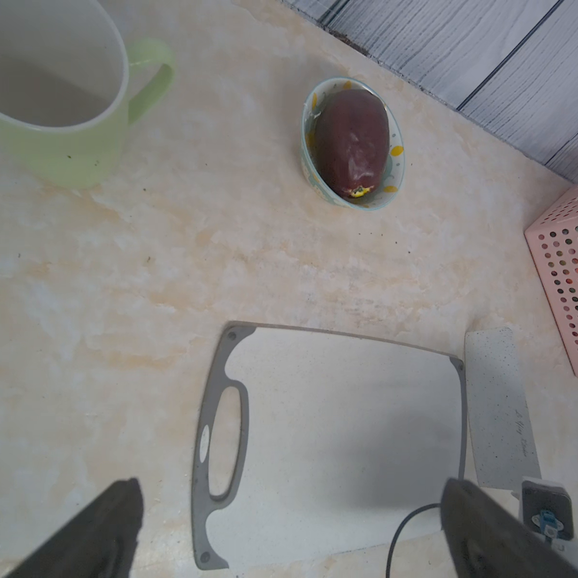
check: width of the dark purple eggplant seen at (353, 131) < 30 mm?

no

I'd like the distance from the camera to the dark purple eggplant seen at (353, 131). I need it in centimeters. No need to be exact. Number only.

28

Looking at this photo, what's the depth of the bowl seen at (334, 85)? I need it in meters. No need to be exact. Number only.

0.30

